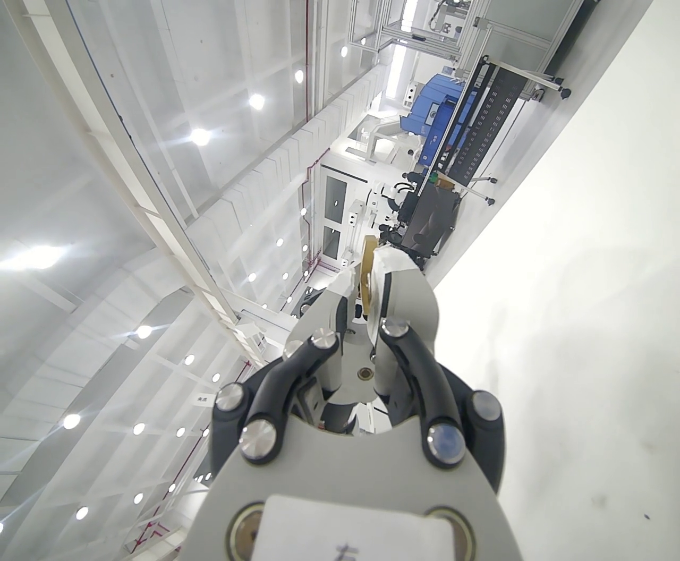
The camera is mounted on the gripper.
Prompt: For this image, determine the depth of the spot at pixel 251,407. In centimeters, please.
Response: 8.0 cm.

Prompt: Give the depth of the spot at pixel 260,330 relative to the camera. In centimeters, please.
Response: 451.8 cm.

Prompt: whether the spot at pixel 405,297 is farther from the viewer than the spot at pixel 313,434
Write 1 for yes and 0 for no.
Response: 1

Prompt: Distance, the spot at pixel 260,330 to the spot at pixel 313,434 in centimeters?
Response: 480.3 cm.

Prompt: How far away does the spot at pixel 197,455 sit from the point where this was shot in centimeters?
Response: 552.1 cm.

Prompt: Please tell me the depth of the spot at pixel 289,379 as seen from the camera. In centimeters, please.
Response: 8.7 cm.

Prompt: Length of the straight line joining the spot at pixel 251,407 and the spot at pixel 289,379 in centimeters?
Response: 1.5 cm.

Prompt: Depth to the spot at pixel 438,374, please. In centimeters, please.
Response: 8.6 cm.

